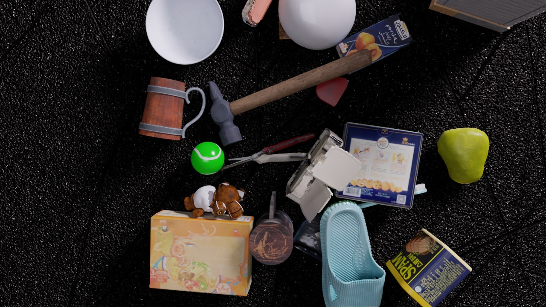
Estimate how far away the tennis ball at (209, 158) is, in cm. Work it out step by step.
Edge pixels: (190, 158), (224, 158)
True span parallel to the image plane ≈ 6.7 cm
Apparent span = 224 − 190 = 34 px
Focal length ≈ 390 px
Distance = focal length × true span ÷ apparent span = 390 × 6.7 ÷ 34 = 76.9 cm
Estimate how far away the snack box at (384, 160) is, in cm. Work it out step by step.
Edge pixels: (342, 147), (420, 158)
True span parallel to the image plane ≈ 14.9 cm
Apparent span = √((420 − 342)² + (158 − 147)²) = 79 px
Distance = focal length × true span ÷ apparent span = 390 × 14.9 ÷ 79 = 73.6 cm
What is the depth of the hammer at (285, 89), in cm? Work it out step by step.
Edge pixels: (209, 93), (372, 59)
True span parallel to the image plane ≈ 31.4 cm
Apparent span = √((372 − 209)² + (93 − 59)²) = 167 px
Distance = focal length × true span ÷ apparent span = 390 × 31.4 ÷ 167 = 73.3 cm
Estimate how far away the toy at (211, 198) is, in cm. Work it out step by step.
Edge pixels: (184, 198), (243, 200)
True span parallel to the image plane ≈ 11.6 cm
Apparent span = √((243 − 184)² + (200 − 198)²) = 59 px
Distance = focal length × true span ÷ apparent span = 390 × 11.6 ÷ 59 = 76.7 cm
